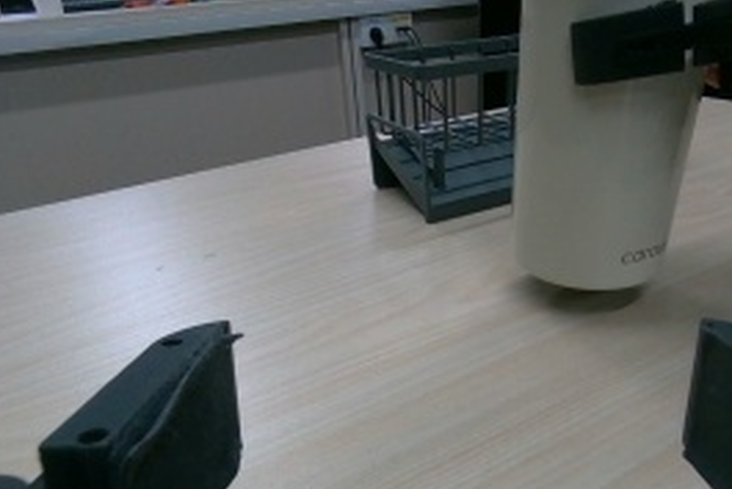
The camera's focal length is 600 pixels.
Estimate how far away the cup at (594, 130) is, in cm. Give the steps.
Real size ≈ 7.6 cm
Edges: (518, 127), (692, 136)
Size in pixels = √((692 − 518)² + (136 − 127)²) = 174 px
Distance = focal length × real size / size in pixels = 600 × 7.6 / 174 = 26.2 cm
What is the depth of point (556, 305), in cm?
32.0
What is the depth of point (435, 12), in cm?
183.8
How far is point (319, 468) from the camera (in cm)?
22.4
